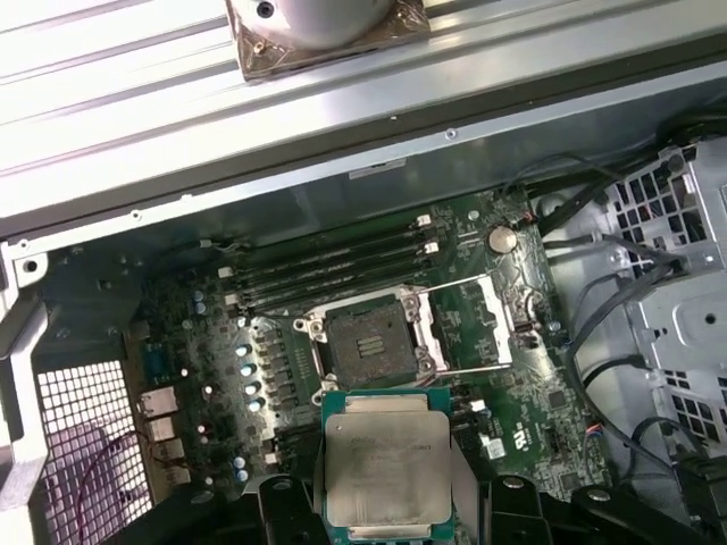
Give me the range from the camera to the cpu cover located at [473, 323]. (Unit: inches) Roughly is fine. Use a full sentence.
The camera is separated from the cpu cover located at [473, 323] by 13 inches.
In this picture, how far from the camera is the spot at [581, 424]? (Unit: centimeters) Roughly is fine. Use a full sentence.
Relative to the camera, the spot at [581, 424] sits at a depth of 32 centimeters.
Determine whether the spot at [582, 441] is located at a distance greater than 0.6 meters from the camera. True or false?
false
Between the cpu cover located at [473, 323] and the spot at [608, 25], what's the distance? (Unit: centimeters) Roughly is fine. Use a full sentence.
From the cpu cover located at [473, 323] to the spot at [608, 25] it is 27 centimeters.
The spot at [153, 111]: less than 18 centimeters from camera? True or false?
false
